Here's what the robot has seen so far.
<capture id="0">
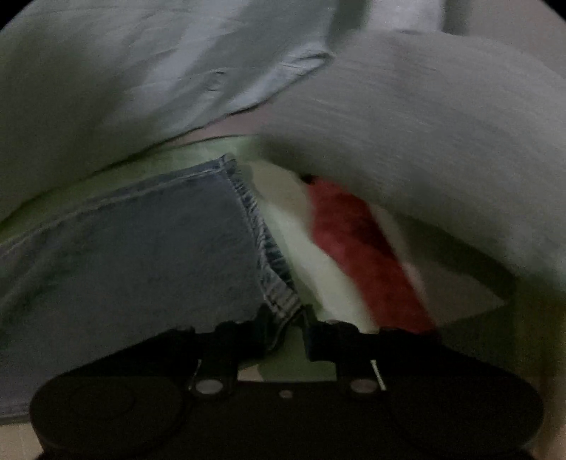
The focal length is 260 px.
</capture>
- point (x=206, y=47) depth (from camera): 21.9 centimetres.
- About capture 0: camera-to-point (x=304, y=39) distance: 26.9 centimetres.
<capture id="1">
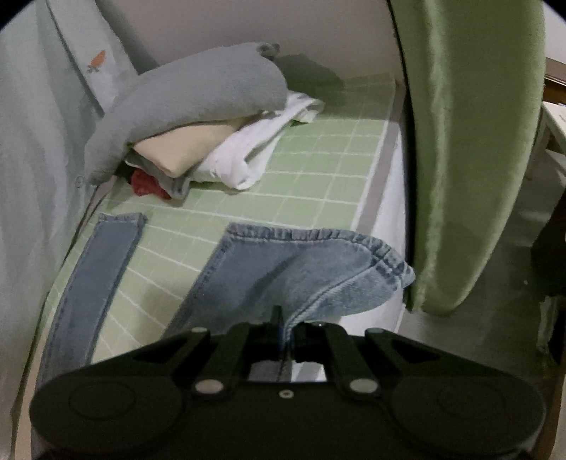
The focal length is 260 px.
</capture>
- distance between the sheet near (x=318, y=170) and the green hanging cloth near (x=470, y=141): 22.6 centimetres.
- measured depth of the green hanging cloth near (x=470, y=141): 28.2 centimetres.
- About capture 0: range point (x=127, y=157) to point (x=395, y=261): 33.5 centimetres.
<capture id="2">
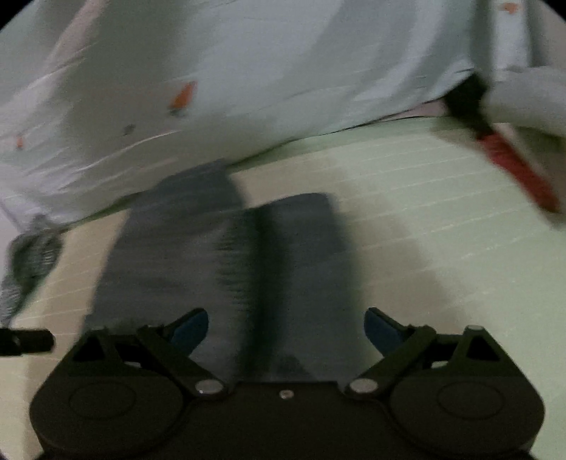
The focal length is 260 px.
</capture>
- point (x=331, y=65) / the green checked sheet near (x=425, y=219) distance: 29.9 centimetres.
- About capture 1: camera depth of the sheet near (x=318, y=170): 30.3 centimetres.
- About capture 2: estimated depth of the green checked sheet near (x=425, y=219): 28.4 centimetres.
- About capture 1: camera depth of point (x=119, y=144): 29.6 centimetres.
